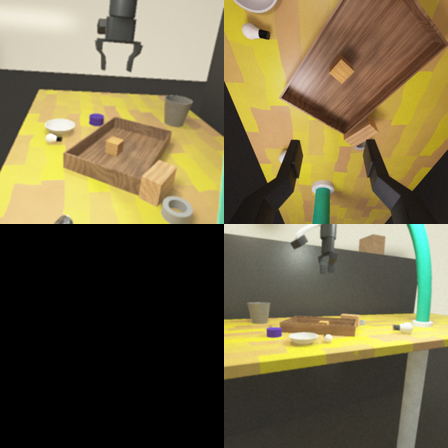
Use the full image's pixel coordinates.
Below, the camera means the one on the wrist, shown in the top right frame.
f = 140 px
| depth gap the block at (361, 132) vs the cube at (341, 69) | 0.076 m. |
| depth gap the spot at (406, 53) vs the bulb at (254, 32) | 0.039 m. |
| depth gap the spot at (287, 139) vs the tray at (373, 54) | 0.140 m. |
